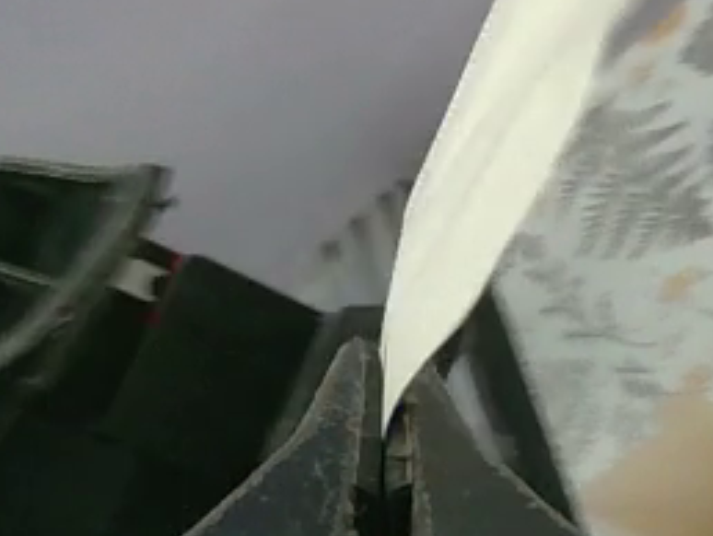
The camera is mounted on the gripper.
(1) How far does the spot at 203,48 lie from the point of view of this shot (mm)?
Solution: 686
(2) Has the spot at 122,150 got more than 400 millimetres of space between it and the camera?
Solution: Yes
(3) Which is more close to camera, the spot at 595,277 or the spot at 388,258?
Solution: spot at 595,277
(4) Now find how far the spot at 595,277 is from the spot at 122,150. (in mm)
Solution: 325
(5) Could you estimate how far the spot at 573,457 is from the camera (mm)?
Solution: 572
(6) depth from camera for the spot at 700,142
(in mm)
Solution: 596
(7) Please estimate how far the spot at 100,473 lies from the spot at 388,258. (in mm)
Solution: 516
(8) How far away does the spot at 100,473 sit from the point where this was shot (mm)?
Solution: 250
